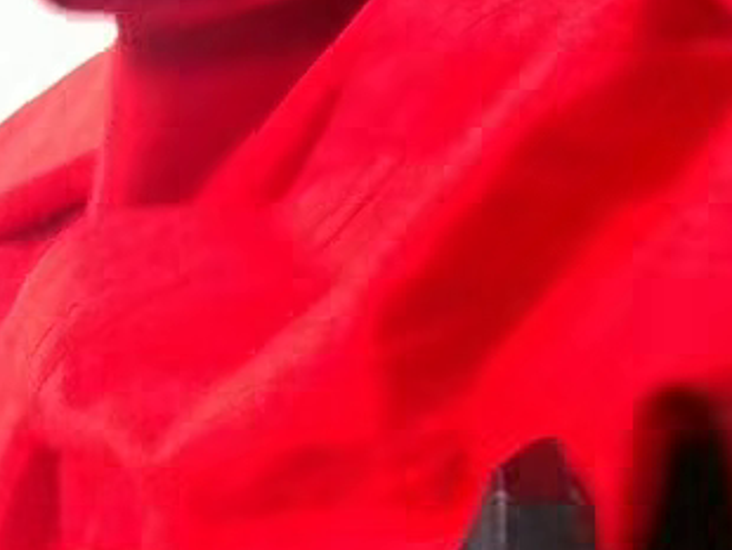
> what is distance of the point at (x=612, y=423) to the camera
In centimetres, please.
about 7.0 cm
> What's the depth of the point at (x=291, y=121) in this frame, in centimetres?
about 15.9 cm
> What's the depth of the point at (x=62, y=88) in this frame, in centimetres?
about 24.5 cm
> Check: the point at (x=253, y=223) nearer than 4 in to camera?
no
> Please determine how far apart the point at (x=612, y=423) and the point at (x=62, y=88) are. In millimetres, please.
about 206 mm
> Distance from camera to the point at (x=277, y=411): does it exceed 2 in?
yes
